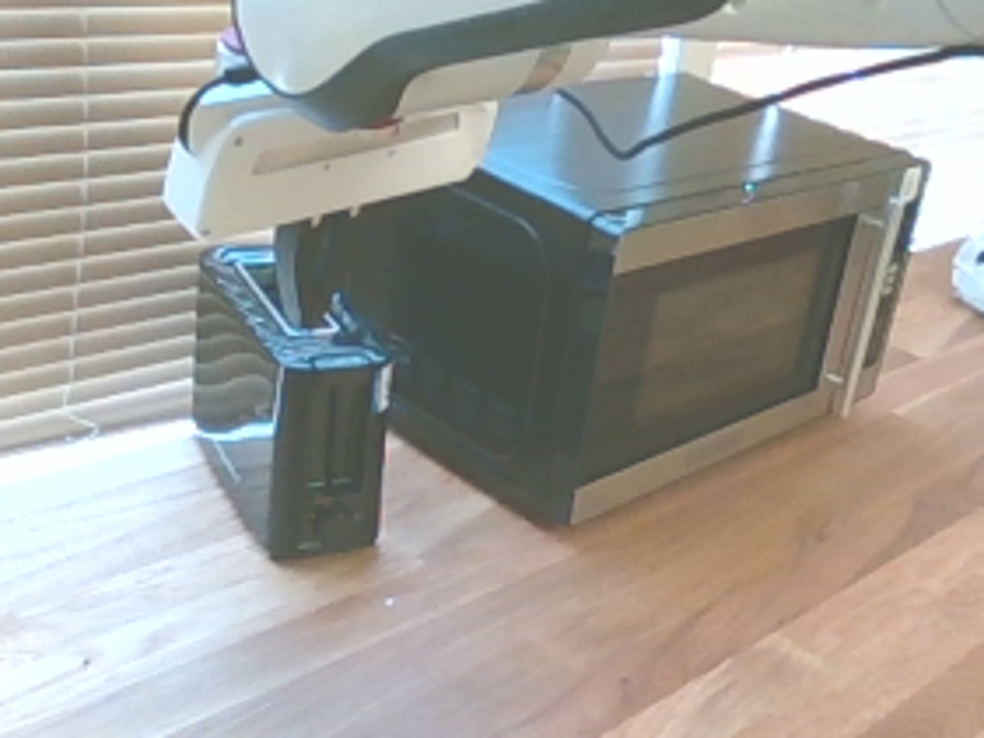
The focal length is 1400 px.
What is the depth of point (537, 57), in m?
0.624
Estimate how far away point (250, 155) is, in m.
0.711
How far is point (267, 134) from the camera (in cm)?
70.9
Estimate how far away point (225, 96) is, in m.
0.693
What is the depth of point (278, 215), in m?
0.754
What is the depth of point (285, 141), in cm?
72.2
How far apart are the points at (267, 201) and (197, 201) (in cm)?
4.3
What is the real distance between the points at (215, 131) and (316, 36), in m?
0.158
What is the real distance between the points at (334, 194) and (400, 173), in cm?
4.6
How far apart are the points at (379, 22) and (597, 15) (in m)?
0.102
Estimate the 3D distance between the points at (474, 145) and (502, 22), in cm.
32.8
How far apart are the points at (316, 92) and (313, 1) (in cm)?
3.7
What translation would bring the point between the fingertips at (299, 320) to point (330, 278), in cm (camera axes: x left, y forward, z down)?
-2.4, -2.6, -2.4
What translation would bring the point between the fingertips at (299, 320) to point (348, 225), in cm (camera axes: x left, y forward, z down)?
-3.8, -4.6, -5.2
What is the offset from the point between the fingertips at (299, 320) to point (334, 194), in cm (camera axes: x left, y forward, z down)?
-3.7, -8.4, -6.5
